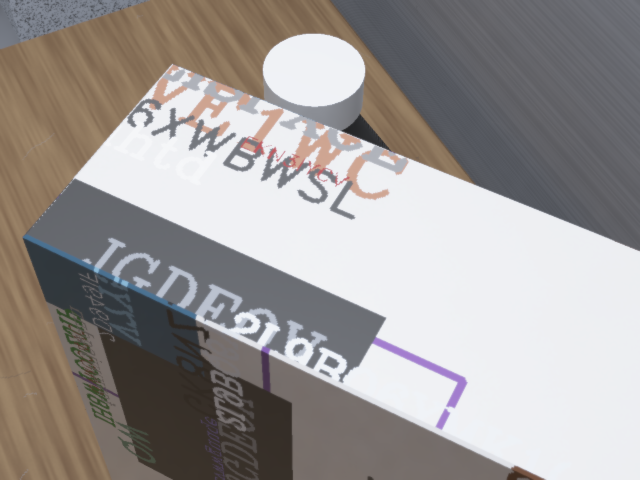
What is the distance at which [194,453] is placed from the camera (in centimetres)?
28.9

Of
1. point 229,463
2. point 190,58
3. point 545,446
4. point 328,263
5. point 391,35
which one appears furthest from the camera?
point 391,35

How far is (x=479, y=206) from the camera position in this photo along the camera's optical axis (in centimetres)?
24.3

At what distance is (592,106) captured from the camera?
46.4 cm

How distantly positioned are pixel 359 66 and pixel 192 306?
4.34 inches

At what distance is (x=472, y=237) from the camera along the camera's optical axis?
0.780ft

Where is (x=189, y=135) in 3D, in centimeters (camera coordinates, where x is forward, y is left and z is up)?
(25.5, 3.2, 2.6)

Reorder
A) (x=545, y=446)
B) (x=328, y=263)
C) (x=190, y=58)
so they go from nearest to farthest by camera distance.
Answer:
1. (x=545, y=446)
2. (x=328, y=263)
3. (x=190, y=58)

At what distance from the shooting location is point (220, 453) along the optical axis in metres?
0.279

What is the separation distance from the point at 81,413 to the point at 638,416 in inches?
11.58

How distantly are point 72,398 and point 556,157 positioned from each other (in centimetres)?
25.6

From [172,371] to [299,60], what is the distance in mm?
105

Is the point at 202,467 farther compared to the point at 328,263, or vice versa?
the point at 202,467

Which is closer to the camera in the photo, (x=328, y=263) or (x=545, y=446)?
(x=545, y=446)

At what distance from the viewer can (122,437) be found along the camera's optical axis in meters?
0.310

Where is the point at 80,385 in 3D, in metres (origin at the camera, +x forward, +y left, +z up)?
(0.293, 0.068, -0.041)

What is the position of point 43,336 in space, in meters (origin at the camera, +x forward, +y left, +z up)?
(0.471, 0.126, -0.044)

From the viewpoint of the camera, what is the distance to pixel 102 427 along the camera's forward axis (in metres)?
0.312

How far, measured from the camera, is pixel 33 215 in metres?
0.512

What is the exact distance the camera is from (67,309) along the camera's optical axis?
256mm

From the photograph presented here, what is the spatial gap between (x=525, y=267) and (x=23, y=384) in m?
0.292

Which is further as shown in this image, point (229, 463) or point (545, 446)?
point (229, 463)

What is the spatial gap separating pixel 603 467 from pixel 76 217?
0.420 feet
